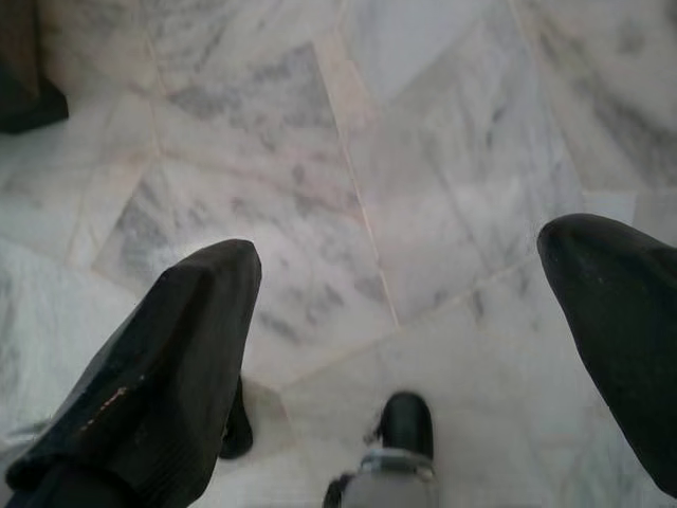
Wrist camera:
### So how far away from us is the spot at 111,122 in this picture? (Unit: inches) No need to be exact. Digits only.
33

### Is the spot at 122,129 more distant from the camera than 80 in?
No.

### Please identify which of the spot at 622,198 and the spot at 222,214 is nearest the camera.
spot at 622,198

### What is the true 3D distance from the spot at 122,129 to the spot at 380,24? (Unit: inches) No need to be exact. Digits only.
21

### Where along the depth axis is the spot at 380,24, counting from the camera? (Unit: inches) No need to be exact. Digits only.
28

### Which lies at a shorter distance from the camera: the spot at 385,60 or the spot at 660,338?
spot at 660,338

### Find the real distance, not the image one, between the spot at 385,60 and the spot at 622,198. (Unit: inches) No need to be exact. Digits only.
16

